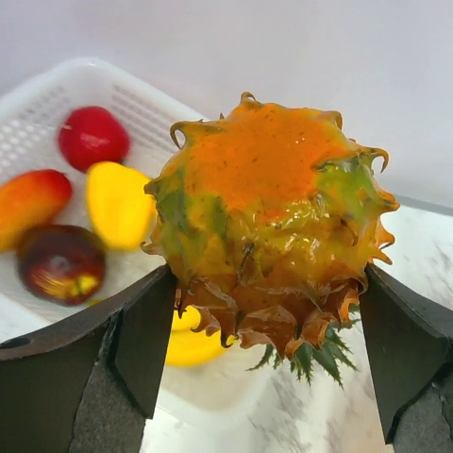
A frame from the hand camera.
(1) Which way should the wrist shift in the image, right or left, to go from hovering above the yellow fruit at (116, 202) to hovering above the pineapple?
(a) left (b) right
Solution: (b) right
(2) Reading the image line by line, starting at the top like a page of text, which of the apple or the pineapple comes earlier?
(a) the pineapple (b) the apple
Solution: (b) the apple
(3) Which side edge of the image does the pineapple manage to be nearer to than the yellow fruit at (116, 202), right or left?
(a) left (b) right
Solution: (b) right
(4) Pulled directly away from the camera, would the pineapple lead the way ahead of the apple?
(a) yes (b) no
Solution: (b) no
